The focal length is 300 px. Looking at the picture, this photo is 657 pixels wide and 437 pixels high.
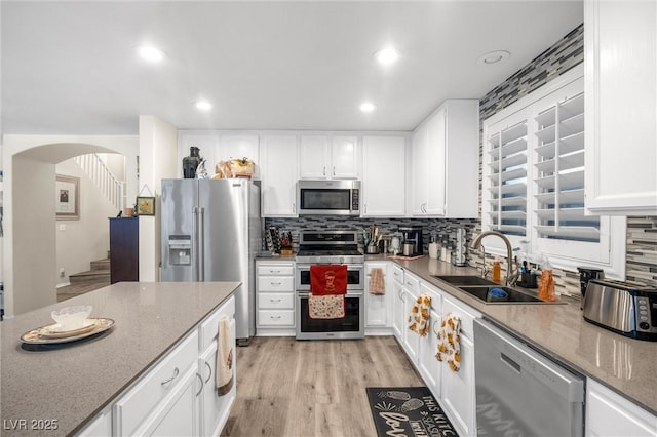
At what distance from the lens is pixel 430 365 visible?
2.21 meters

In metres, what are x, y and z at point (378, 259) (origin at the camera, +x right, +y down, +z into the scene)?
(0.56, 0.46, 3.38)

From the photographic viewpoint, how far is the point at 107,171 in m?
7.06

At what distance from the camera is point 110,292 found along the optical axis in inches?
70.8

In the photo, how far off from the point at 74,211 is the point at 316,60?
21.7 feet

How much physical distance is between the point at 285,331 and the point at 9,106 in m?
3.58

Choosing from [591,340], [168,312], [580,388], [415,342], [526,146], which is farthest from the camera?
[415,342]

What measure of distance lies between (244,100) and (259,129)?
3.08 ft

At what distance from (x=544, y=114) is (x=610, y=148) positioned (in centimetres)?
88

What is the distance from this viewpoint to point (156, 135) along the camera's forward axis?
10.4 feet

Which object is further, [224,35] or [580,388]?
[224,35]

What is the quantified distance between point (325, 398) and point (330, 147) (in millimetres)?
2650

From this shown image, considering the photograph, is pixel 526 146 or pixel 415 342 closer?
pixel 526 146

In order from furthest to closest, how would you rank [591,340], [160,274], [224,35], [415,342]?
[160,274]
[415,342]
[224,35]
[591,340]

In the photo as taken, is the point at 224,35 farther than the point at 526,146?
No

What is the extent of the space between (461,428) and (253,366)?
1.75 meters

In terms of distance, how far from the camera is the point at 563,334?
3.87ft

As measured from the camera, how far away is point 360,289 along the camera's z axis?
3264mm

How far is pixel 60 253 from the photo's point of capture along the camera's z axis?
571 cm

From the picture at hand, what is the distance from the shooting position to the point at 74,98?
2697mm

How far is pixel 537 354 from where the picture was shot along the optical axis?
1.12m

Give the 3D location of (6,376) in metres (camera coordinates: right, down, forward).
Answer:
(-0.91, 0.45, 0.84)

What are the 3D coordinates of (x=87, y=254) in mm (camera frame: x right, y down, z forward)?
(-5108, 773, 6324)
